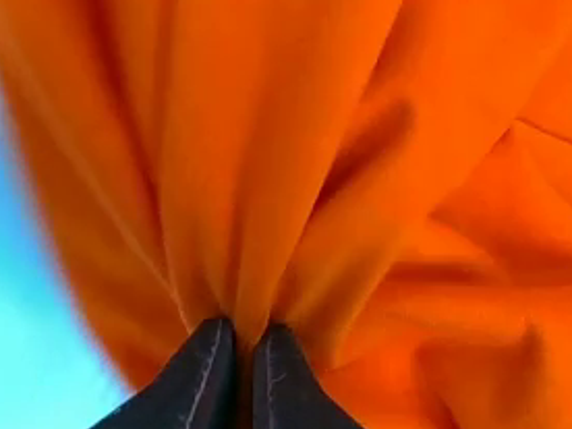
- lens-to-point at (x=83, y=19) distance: 5.9 in
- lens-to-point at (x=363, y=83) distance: 6.0 in
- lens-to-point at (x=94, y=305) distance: 6.7 in
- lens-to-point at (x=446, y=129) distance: 6.7 in
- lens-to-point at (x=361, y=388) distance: 7.1 in
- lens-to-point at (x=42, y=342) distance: 6.9 in
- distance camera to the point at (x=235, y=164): 5.7 in
